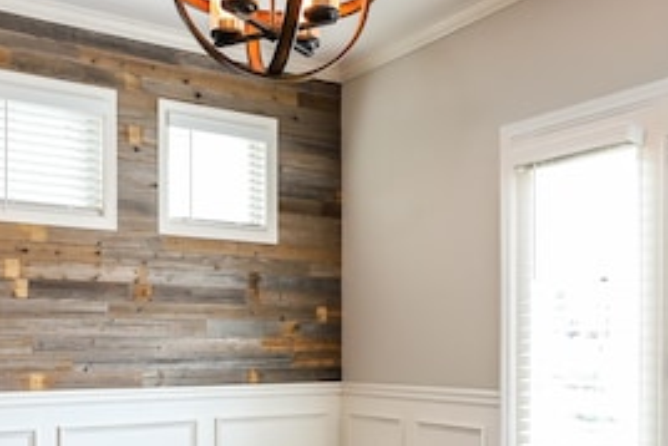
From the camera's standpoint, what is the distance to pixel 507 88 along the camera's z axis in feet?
13.5

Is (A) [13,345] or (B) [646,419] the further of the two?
(A) [13,345]

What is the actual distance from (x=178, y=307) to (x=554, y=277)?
2.07 meters

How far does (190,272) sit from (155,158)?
656mm

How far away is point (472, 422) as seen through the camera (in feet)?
13.5

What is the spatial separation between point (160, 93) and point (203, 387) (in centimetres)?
165

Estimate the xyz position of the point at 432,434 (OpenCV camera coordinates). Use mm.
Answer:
(537, 1160, 4351)

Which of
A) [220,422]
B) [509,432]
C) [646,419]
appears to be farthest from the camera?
[220,422]

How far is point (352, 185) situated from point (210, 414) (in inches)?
65.4

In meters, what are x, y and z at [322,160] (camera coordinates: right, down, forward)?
(-0.07, -0.37, 5.23)

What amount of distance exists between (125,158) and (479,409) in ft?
7.54

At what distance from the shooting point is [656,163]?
3.36 meters

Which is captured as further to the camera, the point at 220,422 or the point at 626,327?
the point at 220,422

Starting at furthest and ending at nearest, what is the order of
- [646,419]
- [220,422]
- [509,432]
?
[220,422]
[509,432]
[646,419]

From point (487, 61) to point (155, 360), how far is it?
235 cm

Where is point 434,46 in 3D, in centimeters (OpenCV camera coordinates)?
(55, -94, 462)

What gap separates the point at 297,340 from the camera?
4.98 m

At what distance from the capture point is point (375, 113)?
5043 millimetres

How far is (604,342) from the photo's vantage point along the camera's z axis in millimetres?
3483

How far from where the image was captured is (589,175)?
366cm

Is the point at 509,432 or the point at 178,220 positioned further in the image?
the point at 178,220

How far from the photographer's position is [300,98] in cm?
520

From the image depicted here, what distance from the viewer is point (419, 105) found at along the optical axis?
15.4 feet
